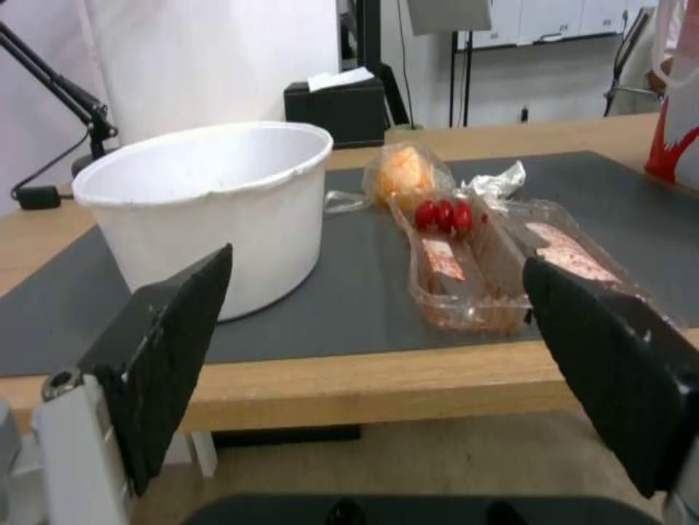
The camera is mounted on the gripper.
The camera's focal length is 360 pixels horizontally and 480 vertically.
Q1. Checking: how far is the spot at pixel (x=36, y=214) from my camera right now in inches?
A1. around 20.7 inches

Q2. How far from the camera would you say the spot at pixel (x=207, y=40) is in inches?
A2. around 31.5 inches

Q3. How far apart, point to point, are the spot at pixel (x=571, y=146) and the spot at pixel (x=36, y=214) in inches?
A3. around 35.1 inches

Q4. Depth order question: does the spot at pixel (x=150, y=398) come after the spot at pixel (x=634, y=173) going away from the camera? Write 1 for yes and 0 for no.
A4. 0

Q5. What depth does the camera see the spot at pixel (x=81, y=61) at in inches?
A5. around 30.7 inches

